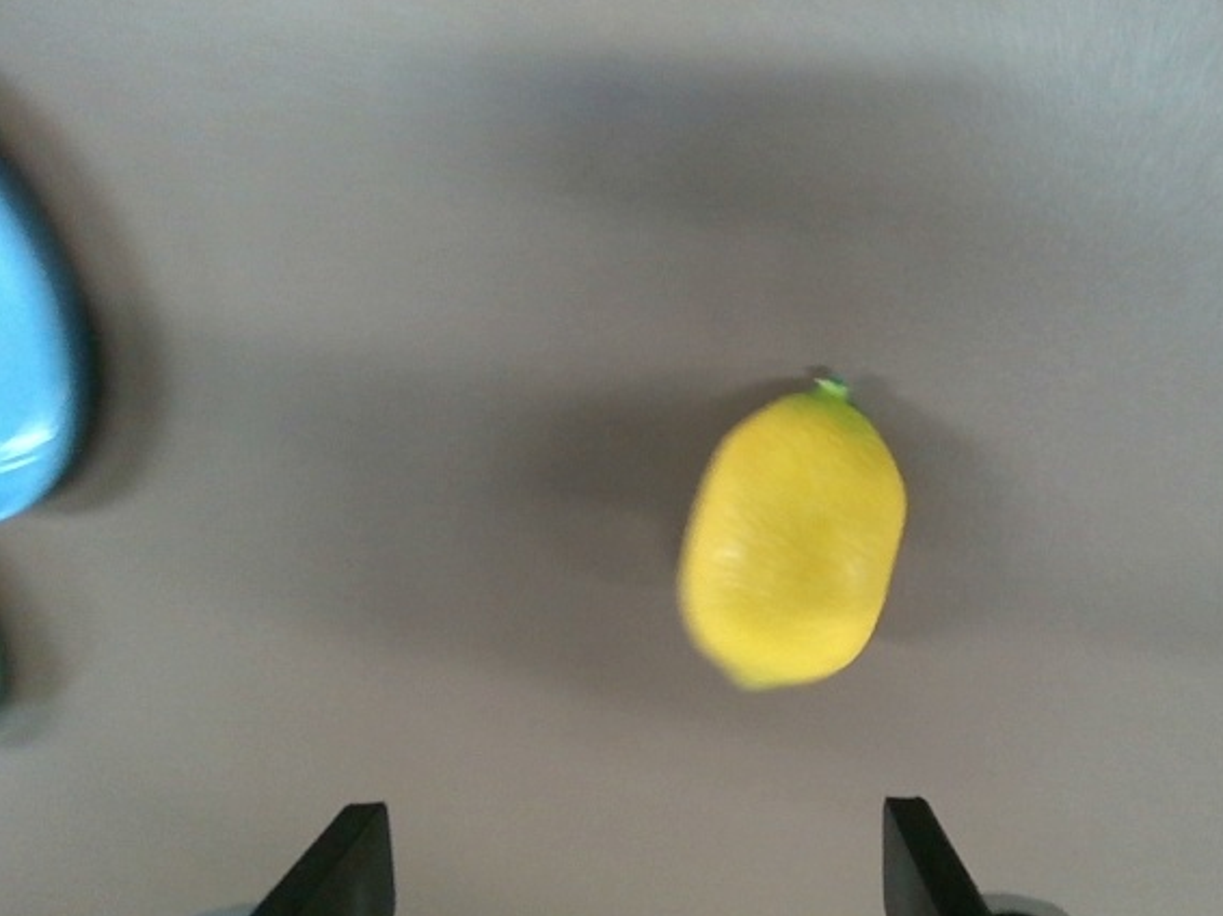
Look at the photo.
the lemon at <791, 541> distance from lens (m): 0.236
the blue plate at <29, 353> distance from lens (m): 0.335
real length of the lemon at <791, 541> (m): 0.101
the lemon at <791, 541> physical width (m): 0.063
